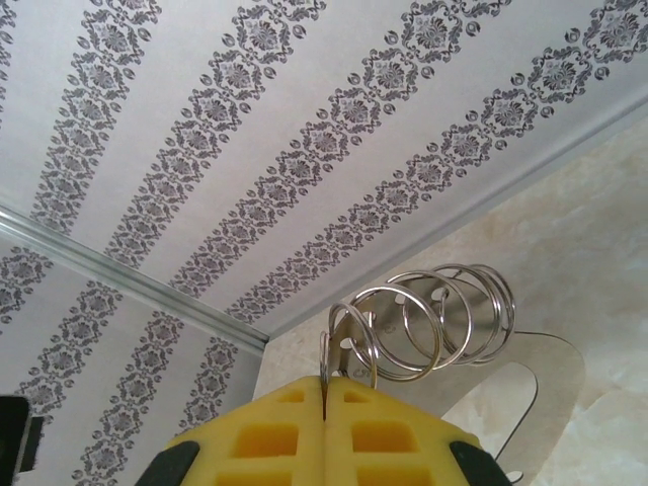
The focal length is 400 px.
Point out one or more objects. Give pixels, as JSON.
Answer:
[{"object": "small ring", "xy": [329, 354]}]

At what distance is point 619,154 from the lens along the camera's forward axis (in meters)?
0.396

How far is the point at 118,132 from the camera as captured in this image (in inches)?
22.03

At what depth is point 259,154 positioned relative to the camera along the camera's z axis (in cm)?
55.6

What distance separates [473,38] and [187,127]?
1.207 ft

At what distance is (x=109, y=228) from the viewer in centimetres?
71.6

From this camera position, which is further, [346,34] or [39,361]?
[39,361]

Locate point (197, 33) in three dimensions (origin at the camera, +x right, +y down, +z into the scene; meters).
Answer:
(-0.143, -0.241, 0.446)

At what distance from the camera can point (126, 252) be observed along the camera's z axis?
764mm

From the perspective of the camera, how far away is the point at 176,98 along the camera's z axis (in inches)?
20.10

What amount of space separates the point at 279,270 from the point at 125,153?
32.2cm

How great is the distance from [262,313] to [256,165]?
0.392 metres

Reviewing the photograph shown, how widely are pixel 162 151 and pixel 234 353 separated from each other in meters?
0.492

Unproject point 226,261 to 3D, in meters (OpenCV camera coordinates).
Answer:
(-0.183, 0.027, 0.746)

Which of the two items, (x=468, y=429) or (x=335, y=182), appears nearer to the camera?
(x=468, y=429)

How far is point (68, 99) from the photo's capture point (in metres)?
0.531

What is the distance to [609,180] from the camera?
39.1 cm

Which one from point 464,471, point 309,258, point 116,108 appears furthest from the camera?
point 309,258
